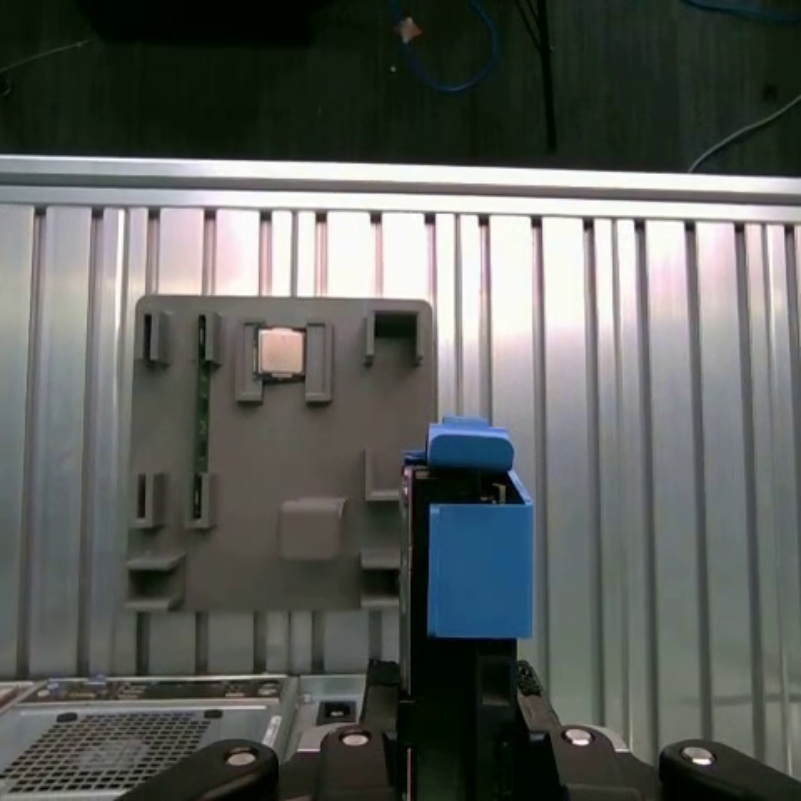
**How far from the camera would you say the thin green stick is? Tell me briefly.**
Roughly 447 millimeters from the viewpoint.

**How wide is the small square chip where the fingers would close on it? Tell me briefly.**
31 millimeters wide.

